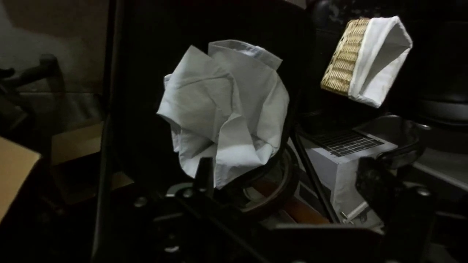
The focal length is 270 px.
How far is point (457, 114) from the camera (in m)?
0.931
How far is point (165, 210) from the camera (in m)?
0.112
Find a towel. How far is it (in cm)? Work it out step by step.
Location: (223, 109)
Endpoints: (161, 100), (282, 126)
Size in the image = sqrt((282 - 161)**2 + (126 - 100)**2) = 124 px
Real size ~ 22.6 cm
Depth = focal length * real size / size in the image = 270 * 22.6 / 124 = 49.2 cm
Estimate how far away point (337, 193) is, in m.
1.241
